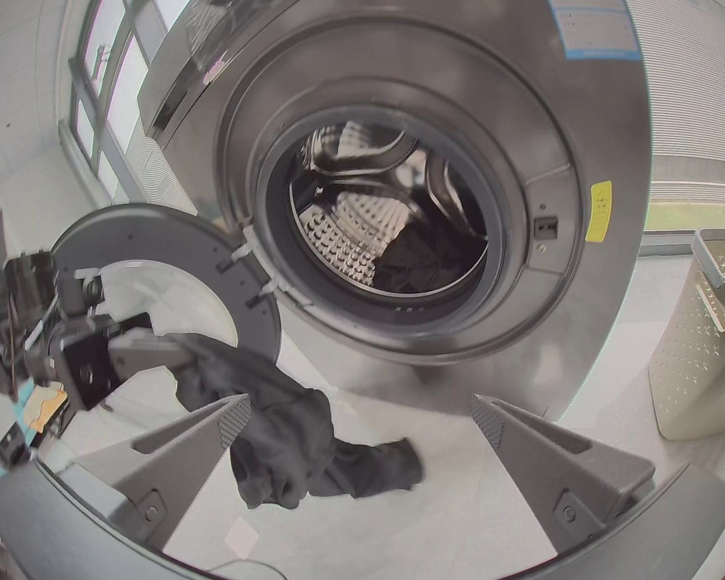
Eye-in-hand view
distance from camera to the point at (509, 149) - 6.0 in
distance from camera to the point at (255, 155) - 9.5 in
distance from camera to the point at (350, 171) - 20.5 in
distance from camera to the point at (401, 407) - 22.6 in
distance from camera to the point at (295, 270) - 14.7 in
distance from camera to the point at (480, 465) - 15.8 in
